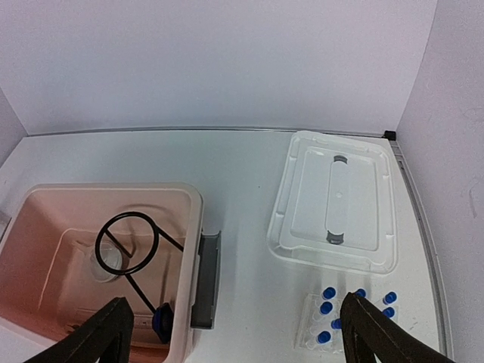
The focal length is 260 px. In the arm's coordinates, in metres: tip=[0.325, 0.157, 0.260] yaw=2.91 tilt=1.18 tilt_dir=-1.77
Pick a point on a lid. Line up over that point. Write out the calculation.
Lid: pixel (333, 218)
Spot straight below the gripper: (250, 352)
Gap right in the image ≈ 0.149 m
Gap up in the image ≈ 0.201 m
Image right, in the arm's axes = (cos(yaw), sin(yaw)) = (cos(2.91), sin(2.91)) = (-0.973, 0.230)
Image up, in the arm's axes = (-sin(yaw), cos(yaw)) = (-0.230, -0.973)
Move = gap right · image right + gap up · image up = 0.149 · (-0.973, 0.230) + 0.201 · (-0.230, -0.973) = (-0.191, -0.161) m
Target = tip + move = (0.325, 0.157) + (-0.191, -0.161) = (0.134, -0.004) m
Distance to move = √((-0.191)² + (-0.161)²) = 0.250 m
Lined up to begin with (within 0.02 m)? 0.250 ≥ 0.02, so no
